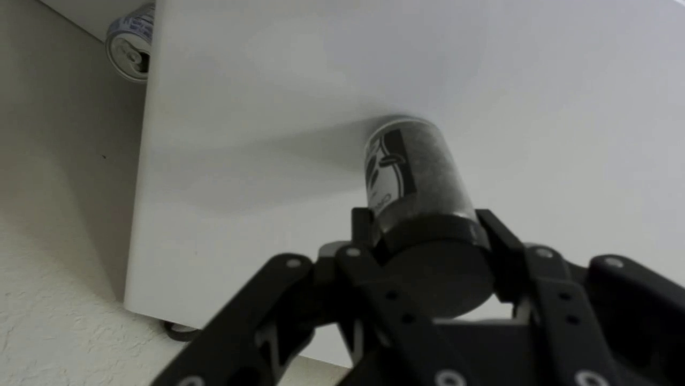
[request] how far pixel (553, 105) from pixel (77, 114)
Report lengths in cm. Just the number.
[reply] 44.3
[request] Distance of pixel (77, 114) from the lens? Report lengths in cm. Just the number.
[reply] 41.2
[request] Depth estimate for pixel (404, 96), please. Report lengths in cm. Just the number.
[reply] 18.7
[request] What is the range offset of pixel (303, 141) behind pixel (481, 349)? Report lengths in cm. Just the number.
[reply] 11.7
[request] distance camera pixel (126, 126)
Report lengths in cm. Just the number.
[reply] 44.3
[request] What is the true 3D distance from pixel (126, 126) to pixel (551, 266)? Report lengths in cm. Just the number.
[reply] 45.9
